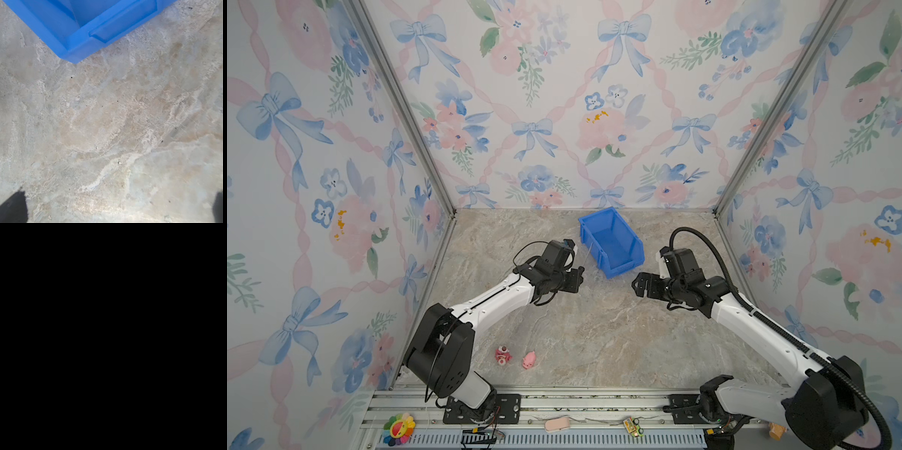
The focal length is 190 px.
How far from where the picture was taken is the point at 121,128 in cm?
23.7

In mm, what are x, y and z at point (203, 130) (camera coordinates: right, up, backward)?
(98, -18, -201)

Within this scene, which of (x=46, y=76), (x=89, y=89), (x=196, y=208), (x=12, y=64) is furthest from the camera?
(x=12, y=64)

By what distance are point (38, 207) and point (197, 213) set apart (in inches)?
8.06

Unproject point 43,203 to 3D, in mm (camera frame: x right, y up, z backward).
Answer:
(-90, -114, -282)

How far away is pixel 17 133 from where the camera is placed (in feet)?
0.98

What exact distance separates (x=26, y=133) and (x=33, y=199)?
8.5 cm

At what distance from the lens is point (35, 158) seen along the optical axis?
288mm

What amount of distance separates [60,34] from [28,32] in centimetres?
12.3

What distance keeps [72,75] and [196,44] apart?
0.525ft

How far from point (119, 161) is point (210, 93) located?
4.98 inches

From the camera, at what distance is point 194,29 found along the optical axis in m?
0.20

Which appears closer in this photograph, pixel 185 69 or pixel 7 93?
pixel 185 69

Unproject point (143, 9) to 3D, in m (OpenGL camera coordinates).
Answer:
(0.030, 0.092, -0.176)

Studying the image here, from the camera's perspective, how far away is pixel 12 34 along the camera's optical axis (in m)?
0.30

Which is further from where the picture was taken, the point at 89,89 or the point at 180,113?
the point at 89,89

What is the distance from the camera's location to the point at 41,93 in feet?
0.93

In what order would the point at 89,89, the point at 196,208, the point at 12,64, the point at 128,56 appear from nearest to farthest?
1. the point at 196,208
2. the point at 128,56
3. the point at 89,89
4. the point at 12,64

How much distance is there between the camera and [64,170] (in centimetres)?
26.8

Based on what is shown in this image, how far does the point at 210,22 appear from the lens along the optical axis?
0.20m

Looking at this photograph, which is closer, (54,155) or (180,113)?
(180,113)

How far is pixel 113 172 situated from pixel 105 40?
0.473 feet

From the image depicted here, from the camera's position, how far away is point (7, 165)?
30.8cm
